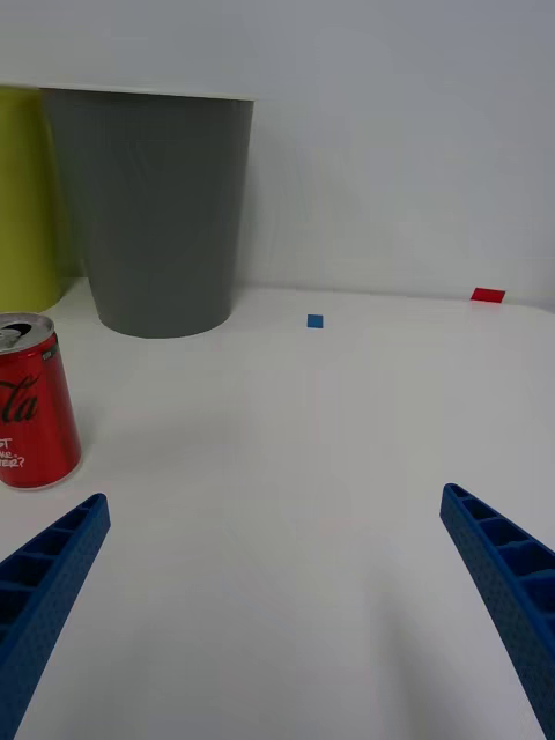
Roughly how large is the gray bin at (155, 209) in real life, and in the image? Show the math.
True size ~ 23.1 cm
Opposite edges: (132, 335), (148, 95)
Size in the image = sqrt((148 - 132)**2 + (335 - 95)**2) = 241 px
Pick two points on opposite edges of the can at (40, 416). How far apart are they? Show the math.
True size ~ 10.9 cm
Opposite edges: (40, 316), (40, 487)
Size in the image = 487 - 316 = 171 px
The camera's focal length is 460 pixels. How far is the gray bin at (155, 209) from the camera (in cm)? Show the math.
Distance from the camera = focal length * true size / size in the image = 460 * 23.1 / 241 = 44.1 cm
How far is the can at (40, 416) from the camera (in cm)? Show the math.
Distance from the camera = focal length * true size / size in the image = 460 * 10.9 / 171 = 29.3 cm
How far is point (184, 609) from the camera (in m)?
0.230
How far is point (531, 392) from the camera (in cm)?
43.4
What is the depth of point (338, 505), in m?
0.297
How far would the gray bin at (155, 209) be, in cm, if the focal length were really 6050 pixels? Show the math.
Distance from the camera = focal length * true size / size in the image = 6050 * 23.1 / 241 = 579.9 cm
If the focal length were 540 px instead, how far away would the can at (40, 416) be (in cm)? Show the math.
Distance from the camera = focal length * true size / size in the image = 540 * 10.9 / 171 = 34.4 cm
